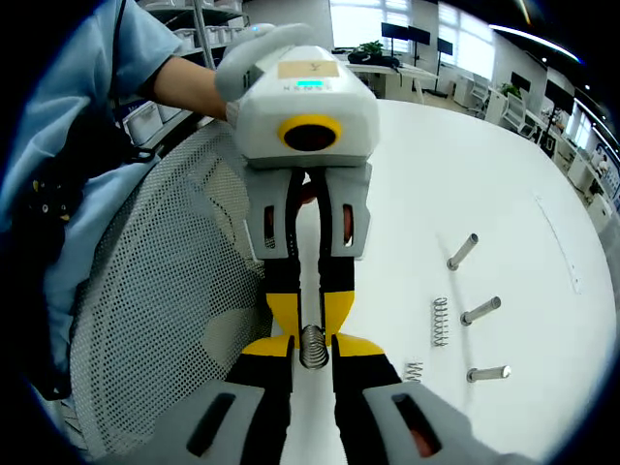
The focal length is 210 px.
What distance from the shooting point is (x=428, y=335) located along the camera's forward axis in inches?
6.83

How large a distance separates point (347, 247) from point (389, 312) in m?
0.112

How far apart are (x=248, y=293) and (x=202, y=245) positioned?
84 mm

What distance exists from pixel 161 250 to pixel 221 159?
0.133 m

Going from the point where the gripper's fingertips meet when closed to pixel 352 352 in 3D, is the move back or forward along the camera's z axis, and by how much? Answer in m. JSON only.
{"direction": "back", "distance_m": 0.041}

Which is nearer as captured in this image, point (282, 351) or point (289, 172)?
point (282, 351)

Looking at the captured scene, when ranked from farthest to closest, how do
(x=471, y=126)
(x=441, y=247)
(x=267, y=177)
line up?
(x=471, y=126), (x=441, y=247), (x=267, y=177)

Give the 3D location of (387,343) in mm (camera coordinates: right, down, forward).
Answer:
(74, 103, 177)

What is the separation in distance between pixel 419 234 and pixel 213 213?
0.264m

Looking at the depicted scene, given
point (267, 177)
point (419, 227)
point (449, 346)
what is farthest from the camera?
point (419, 227)

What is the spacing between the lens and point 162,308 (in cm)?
14.6

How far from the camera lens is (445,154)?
0.355 metres

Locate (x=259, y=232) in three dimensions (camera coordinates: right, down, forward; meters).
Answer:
(-0.035, -0.005, 0.128)

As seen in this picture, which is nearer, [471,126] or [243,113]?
[243,113]

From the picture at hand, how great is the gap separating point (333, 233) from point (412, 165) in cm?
29.8

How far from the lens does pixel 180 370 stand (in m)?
0.135

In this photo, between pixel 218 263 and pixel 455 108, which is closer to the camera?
pixel 218 263

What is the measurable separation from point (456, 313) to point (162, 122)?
1.782m

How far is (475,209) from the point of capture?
0.858ft

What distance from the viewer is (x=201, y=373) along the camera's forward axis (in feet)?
0.502

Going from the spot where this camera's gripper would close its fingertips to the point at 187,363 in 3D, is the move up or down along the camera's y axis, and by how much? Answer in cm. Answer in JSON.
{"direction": "down", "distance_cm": 5.9}

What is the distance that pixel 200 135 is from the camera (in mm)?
188

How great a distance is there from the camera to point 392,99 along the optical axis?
202.3 cm

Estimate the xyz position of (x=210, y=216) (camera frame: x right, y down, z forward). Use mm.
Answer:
(-124, -28, 223)

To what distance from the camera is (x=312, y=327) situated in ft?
0.443

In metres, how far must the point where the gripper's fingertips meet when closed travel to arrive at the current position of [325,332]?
0.009

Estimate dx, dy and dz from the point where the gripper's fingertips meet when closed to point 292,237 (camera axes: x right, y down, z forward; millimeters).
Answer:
(-19, -63, 10)
